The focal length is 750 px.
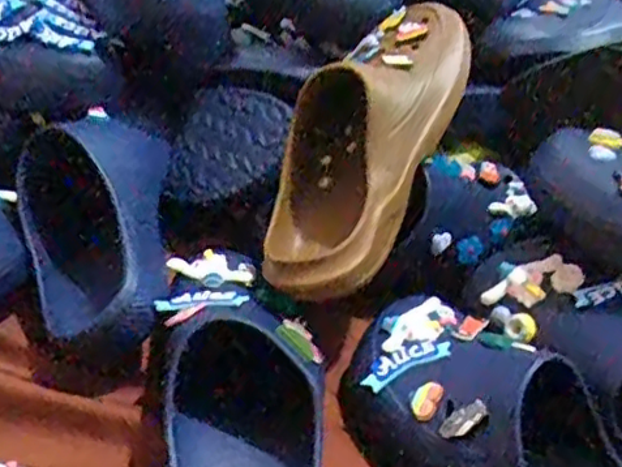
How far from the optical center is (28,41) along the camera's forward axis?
0.59 metres

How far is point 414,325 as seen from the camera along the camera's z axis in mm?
528

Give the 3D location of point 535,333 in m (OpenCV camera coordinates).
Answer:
(0.160, 0.071, 0.528)

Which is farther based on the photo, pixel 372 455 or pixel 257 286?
pixel 257 286

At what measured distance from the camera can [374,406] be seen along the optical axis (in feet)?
1.66

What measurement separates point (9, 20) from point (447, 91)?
358mm

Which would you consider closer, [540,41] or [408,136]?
[408,136]

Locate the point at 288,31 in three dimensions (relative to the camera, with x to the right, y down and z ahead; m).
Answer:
(-0.021, -0.195, 0.734)

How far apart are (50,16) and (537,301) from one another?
44.0 centimetres

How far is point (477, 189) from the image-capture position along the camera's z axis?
2.124 ft

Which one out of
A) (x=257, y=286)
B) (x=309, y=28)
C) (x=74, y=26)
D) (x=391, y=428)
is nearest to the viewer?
(x=391, y=428)

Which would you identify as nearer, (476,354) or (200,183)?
(476,354)

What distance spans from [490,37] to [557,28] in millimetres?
67

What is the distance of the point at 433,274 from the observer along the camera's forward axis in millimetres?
616

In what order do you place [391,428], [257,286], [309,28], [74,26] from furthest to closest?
[309,28]
[74,26]
[257,286]
[391,428]

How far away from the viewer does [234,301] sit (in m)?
0.51

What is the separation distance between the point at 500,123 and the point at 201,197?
28.7cm

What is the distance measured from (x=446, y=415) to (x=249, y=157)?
0.931 ft

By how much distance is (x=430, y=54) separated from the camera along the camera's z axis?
0.60 m

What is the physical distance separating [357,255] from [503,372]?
13.0cm

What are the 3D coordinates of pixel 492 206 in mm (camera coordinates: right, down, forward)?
(158, -23, 652)

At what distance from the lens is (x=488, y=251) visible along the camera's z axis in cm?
63.3

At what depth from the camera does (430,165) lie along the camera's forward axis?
0.62 meters
